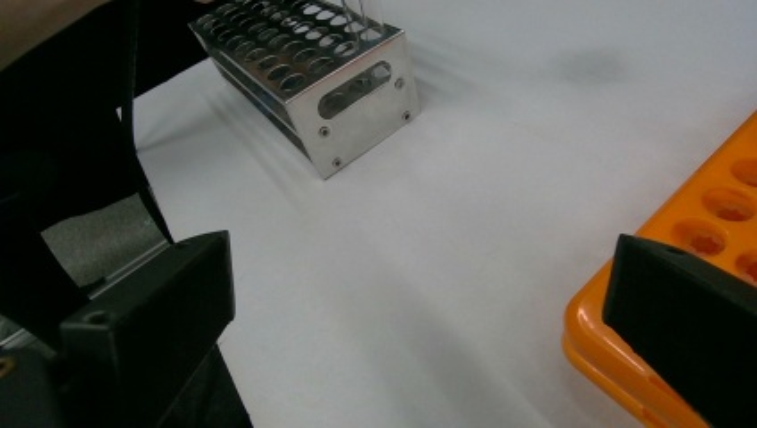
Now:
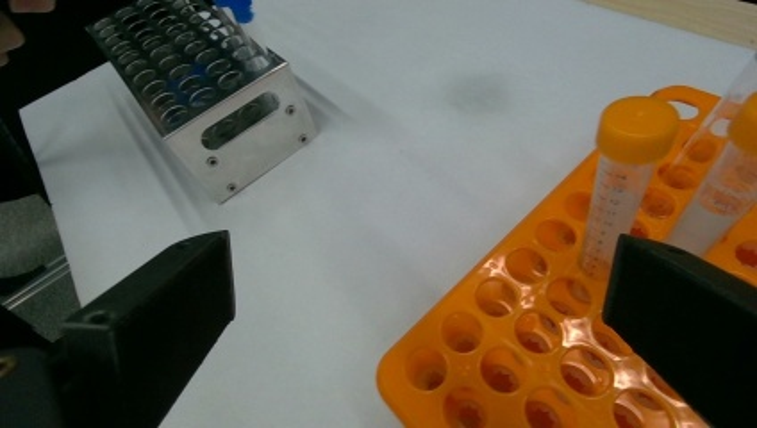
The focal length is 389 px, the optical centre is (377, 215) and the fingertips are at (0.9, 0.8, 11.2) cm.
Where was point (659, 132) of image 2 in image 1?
out of view
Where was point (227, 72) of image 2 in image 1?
[341, 43]
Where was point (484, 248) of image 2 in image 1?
[641, 212]
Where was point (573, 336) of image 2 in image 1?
out of view
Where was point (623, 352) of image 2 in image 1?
out of view
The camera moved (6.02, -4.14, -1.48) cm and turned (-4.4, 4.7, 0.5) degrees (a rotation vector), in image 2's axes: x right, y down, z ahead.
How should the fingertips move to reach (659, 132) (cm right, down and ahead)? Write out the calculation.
Match in image 1: out of view, so can't triangulate
Depth ≈ 11.0 cm
Right of the camera = (x - centre x) · depth / focal length = (659 - 377) · 11.0 / 389 = 8.0 cm
Down from the camera = (y - centre y) · depth / focal length = (132 - 215) · 11.0 / 389 = -2.3 cm
Offset = (right, down, depth) - fingertips = (8.0, -2.3, 11.0) - (0.9, 0.8, 11.2) = (7.1, -3.1, -0.2) cm
Would closing now pinch that exact spot? no
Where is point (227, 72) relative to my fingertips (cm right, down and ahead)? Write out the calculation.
Match in image 1: (341, 43)
Lens distortion: small
Without the rotation = (341, 43) rotated by (4.4, -4.7, -0.5) degrees = (305, 4)
Shift in x = 305 - 227 = 78 px
Pixels from centre = 305 - 377 = -72 px
Depth = (focal length · move right - pixels from centre · move ahead) / shift = (389 · 6.02 - (-72) · (-1.48)) / 78 = (2341.78 - 106.56) / 78 = 2235.22 / 78 = 28.7 cm
Right of the camera = (x - centre x) · depth / focal length = (227 - 377) · 28.7 / 389 = -11.1 cm
Down from the camera = (y - centre y) · depth / focal length = (72 - 215) · 28.7 / 389 = -10.6 cm
Offset = (right, down, depth) - fingertips = (-11.1, -10.6, 28.7) - (0.9, 0.8, 11.2) = (-12.0, -11.4, 17.5) cm
Would closing now pinch that exact spot? no
